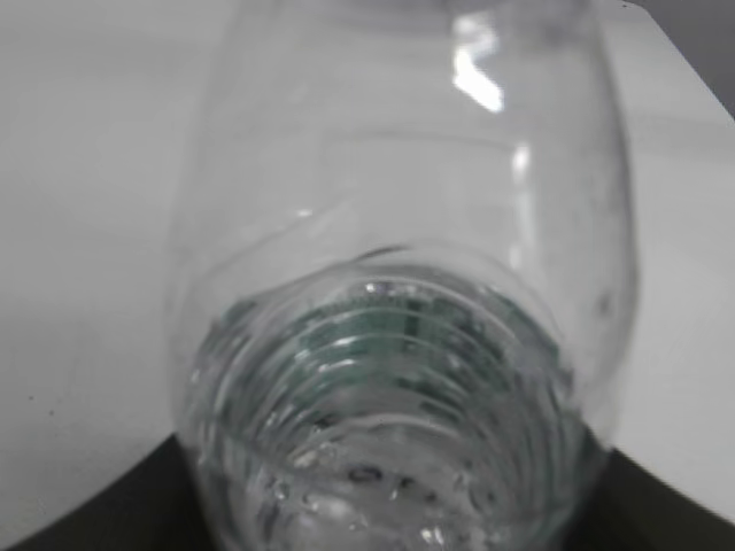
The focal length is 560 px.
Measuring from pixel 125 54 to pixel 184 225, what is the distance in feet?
0.43

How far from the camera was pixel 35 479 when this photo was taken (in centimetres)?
14.1

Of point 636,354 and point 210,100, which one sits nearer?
point 636,354

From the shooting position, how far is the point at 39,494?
0.455 ft

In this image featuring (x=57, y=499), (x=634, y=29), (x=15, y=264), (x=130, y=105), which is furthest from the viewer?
(x=634, y=29)

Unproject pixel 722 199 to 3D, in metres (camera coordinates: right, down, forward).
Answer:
(0.154, -0.025, 0.247)

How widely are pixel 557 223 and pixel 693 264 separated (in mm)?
54

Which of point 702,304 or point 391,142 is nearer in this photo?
point 702,304

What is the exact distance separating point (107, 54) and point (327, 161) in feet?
0.44

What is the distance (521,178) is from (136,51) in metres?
0.21

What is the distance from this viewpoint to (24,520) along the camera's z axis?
135 mm

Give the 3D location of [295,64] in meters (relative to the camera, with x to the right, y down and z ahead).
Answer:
(-0.041, -0.110, 0.324)

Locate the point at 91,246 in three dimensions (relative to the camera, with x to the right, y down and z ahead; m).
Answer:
(-0.097, -0.004, 0.200)

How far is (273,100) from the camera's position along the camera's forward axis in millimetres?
298

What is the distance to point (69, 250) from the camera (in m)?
0.20

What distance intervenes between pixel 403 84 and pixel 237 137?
0.10m

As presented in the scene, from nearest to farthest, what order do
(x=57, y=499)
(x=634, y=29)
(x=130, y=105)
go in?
(x=57, y=499) → (x=130, y=105) → (x=634, y=29)

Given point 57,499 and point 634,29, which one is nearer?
point 57,499

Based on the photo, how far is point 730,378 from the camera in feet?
0.59

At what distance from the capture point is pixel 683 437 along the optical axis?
0.16m

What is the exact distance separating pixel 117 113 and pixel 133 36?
8.1 centimetres

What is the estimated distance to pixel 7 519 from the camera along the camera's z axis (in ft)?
0.44

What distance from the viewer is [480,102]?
1.026ft
